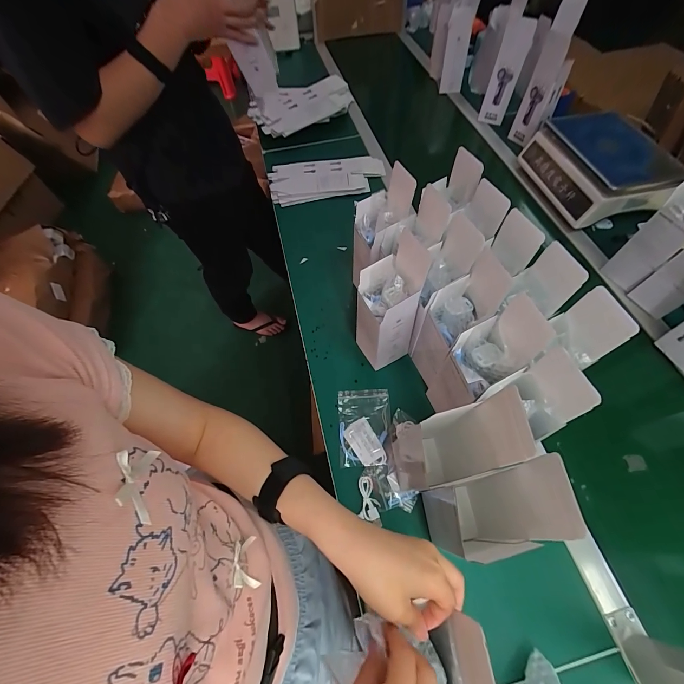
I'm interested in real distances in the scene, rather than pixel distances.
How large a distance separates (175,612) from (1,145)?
237.9cm

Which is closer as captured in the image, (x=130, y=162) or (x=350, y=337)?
(x=350, y=337)

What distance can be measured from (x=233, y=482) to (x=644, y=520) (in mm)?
888

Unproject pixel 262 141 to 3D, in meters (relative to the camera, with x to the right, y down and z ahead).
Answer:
(-0.233, -0.587, 0.972)

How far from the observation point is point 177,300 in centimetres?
182.5

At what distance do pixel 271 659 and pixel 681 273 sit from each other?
0.811 metres

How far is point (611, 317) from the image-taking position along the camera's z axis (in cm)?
37.0

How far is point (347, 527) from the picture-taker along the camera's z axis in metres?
0.288

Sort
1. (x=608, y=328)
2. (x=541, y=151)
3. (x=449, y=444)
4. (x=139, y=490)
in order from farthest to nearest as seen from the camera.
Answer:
(x=541, y=151) → (x=449, y=444) → (x=608, y=328) → (x=139, y=490)

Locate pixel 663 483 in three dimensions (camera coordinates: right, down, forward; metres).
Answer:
(0.660, 0.292, 0.672)

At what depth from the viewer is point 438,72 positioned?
1066mm

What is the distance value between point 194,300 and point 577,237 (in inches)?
67.21

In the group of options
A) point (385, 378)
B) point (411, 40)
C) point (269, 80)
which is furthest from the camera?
point (411, 40)

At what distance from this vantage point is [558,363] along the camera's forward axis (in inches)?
13.96

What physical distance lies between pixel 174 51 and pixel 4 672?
110.5 centimetres

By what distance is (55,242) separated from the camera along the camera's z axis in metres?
1.487

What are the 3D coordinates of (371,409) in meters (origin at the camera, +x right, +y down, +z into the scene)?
(0.050, 0.117, 0.568)

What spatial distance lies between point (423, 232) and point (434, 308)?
0.147 m

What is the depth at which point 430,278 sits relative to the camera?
0.501 metres

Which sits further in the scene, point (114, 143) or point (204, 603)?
point (114, 143)

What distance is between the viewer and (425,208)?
20.29 inches

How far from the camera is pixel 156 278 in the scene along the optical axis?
6.079 feet

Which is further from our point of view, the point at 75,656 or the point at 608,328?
the point at 608,328
